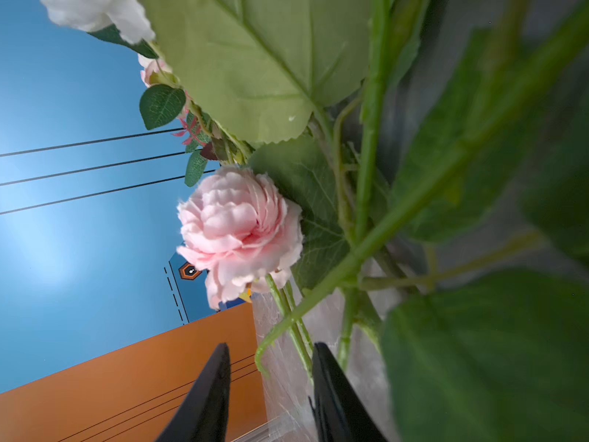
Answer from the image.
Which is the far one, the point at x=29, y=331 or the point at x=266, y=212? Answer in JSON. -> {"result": "point at x=29, y=331"}
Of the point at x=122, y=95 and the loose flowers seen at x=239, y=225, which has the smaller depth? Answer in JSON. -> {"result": "loose flowers seen at x=239, y=225"}
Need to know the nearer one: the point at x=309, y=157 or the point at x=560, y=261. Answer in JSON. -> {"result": "point at x=560, y=261"}
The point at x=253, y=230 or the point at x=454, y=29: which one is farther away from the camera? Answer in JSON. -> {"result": "point at x=253, y=230"}
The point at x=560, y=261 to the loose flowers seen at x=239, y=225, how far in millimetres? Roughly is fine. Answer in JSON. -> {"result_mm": 99}
